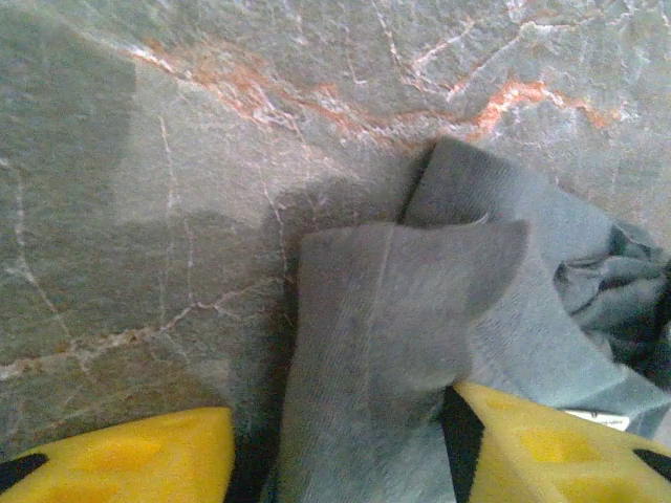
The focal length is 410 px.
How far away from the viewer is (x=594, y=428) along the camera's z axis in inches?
2.72

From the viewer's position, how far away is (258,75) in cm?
7.3

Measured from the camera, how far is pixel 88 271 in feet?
0.219

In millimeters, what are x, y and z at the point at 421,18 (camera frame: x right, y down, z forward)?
(20, -52, 90)

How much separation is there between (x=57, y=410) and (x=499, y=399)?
3.20 inches

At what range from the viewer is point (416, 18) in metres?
0.089

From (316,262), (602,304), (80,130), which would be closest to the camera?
(80,130)

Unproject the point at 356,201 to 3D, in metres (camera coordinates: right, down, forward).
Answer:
(0.006, -0.012, 0.094)

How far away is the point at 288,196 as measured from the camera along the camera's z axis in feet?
0.275

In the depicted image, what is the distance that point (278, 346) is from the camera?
0.305 ft

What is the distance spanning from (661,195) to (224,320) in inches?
8.77

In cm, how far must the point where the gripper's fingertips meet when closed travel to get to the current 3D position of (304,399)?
1.8

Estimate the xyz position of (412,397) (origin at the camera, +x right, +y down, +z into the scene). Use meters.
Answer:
(0.017, 0.030, 0.084)

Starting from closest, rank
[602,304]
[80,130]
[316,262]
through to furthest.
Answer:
[80,130] → [316,262] → [602,304]

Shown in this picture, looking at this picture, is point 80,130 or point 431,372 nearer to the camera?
point 80,130

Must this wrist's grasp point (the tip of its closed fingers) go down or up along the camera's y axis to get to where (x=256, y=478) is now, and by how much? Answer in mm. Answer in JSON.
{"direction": "down", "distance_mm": 21}

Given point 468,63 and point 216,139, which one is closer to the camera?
point 216,139

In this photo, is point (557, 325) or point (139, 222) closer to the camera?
point (139, 222)

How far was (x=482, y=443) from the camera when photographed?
0.222 feet

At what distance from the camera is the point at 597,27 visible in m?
0.130

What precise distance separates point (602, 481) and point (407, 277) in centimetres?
4.3

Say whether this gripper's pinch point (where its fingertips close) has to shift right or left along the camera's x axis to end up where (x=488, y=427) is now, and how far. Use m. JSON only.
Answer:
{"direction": "right", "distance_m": 0.026}

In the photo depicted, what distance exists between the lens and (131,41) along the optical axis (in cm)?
6.1

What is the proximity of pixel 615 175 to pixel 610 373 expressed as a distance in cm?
8.8

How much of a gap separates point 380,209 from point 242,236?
0.035m

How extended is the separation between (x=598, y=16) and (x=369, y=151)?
0.098m

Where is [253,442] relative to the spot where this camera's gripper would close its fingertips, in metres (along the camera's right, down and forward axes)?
(-0.019, 0.010, 0.003)
